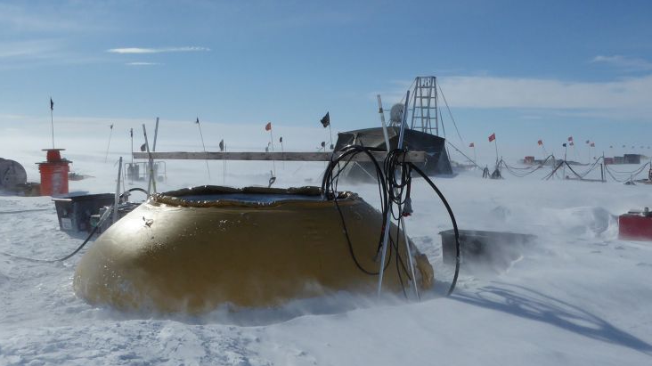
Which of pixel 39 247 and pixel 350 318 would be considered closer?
pixel 350 318

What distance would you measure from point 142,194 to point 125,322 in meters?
18.6

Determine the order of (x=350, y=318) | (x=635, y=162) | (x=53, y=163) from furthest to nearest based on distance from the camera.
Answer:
(x=635, y=162)
(x=53, y=163)
(x=350, y=318)

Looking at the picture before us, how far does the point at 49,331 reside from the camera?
16.2 ft

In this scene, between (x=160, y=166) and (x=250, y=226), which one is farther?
(x=160, y=166)

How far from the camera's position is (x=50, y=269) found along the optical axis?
9891 millimetres

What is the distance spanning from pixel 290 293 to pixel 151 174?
485cm

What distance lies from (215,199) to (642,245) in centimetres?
807

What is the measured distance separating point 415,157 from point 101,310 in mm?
3870

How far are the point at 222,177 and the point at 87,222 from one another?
29.2 metres

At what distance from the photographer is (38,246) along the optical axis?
11.8 metres

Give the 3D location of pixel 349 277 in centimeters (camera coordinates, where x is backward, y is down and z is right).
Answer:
(-689, 105, 27)

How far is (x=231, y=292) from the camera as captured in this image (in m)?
6.52

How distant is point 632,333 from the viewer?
5835 mm

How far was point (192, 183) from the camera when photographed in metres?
32.4

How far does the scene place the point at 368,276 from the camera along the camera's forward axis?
7.02 meters

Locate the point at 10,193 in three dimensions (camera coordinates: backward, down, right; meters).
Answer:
(-24.15, 0.42, -11.83)

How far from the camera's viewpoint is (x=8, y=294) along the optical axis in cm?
838

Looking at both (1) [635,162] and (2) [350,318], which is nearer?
(2) [350,318]

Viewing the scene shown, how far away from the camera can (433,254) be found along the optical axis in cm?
1120

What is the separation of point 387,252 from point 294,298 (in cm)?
140

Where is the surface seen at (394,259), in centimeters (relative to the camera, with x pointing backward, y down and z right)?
(-752, 93, 83)

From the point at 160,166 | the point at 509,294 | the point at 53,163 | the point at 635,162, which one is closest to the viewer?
the point at 509,294
